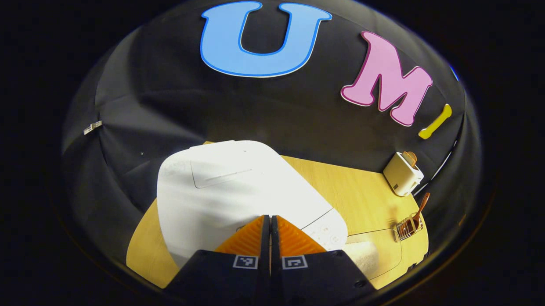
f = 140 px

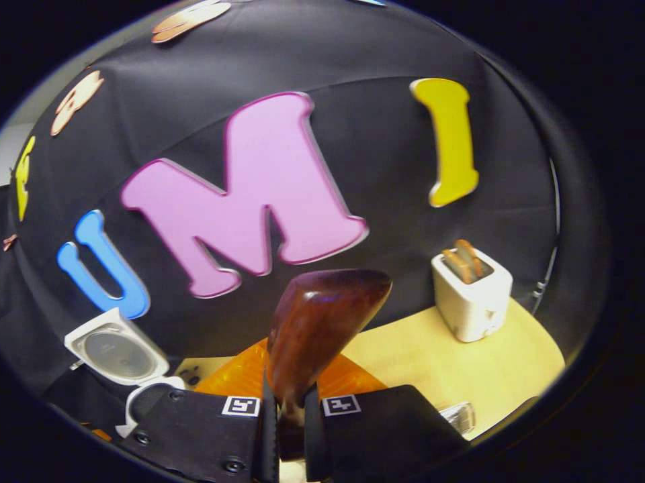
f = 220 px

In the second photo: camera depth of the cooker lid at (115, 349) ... 25.3 cm
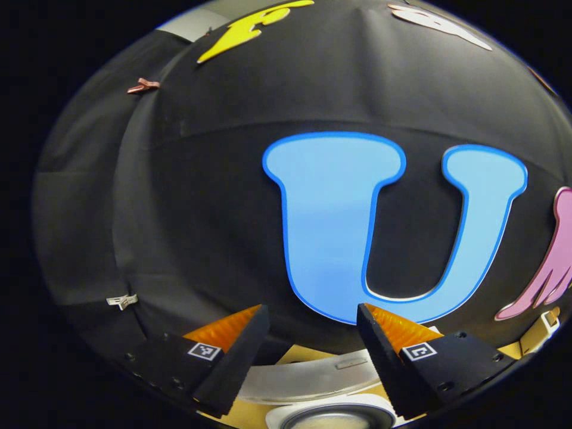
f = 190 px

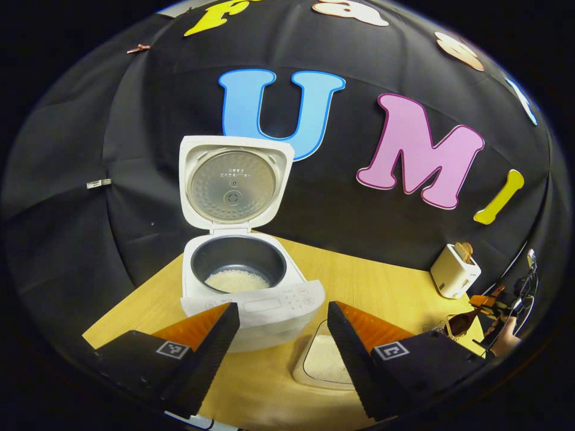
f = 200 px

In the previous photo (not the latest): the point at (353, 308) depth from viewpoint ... 23.7 cm
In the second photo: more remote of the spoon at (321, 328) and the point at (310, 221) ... The point at (310, 221)
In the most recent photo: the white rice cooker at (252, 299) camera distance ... 24.9 cm
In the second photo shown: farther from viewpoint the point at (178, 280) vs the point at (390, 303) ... The point at (390, 303)
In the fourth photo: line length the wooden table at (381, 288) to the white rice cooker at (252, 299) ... 48.5 cm
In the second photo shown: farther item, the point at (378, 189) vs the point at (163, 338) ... The point at (163, 338)
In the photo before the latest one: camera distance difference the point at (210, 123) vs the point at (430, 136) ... 13.4 cm
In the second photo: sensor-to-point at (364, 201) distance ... 34.7 cm
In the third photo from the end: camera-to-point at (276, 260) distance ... 35.9 cm
